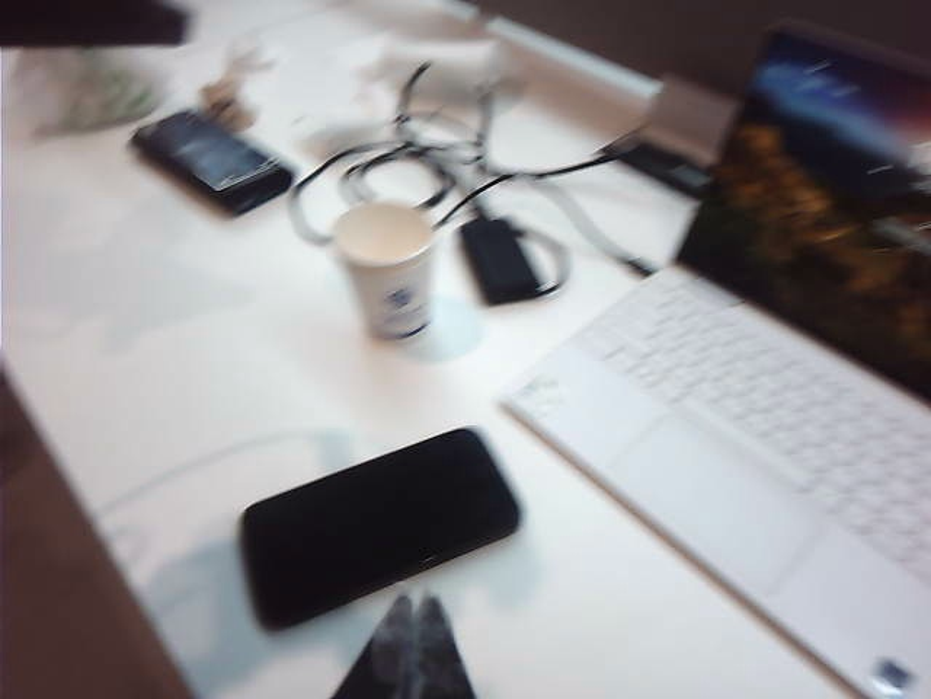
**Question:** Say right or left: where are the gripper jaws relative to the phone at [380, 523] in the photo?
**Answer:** right

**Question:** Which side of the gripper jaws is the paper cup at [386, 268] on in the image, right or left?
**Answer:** left

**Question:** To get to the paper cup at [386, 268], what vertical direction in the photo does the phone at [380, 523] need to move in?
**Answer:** up

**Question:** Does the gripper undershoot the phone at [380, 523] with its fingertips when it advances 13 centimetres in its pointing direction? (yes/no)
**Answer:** yes

